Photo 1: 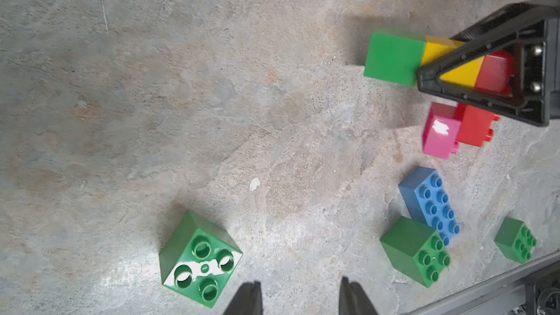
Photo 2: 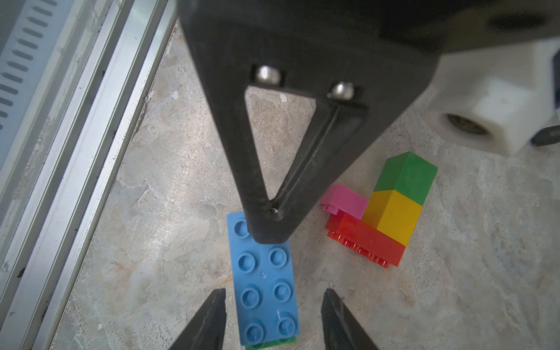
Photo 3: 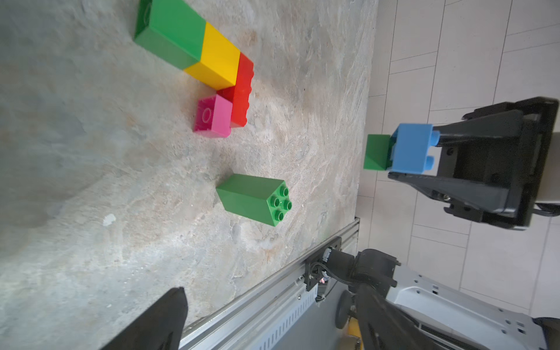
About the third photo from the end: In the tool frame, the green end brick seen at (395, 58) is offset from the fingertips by 6.8 centimetres to the right, 2.1 centimetres up and 15.7 centimetres forward.
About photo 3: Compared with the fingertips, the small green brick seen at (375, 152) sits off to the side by 9.8 centimetres to the right.
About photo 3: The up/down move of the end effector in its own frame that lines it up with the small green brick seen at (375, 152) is 2.9 centimetres up.
